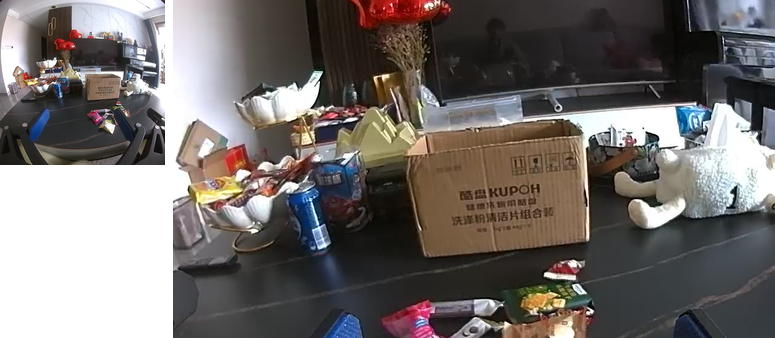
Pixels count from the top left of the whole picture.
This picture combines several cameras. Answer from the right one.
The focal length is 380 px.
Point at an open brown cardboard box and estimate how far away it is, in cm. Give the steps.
Position in the image: (503, 187)
Edge pixels: (410, 196), (588, 180)
Size in pixels = sqrt((588 - 410)^2 + (196 - 180)^2) = 179 px
Real size: about 23.2 cm
Depth = focal length * real size / size in pixels = 380 * 23.2 / 179 = 49.3 cm
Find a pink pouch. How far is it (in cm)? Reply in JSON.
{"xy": [417, 337], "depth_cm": 34.4}
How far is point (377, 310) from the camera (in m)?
0.425
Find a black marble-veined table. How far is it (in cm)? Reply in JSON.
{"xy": [727, 285], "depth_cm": 39.1}
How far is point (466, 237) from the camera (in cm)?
50.7
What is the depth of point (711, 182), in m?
0.521
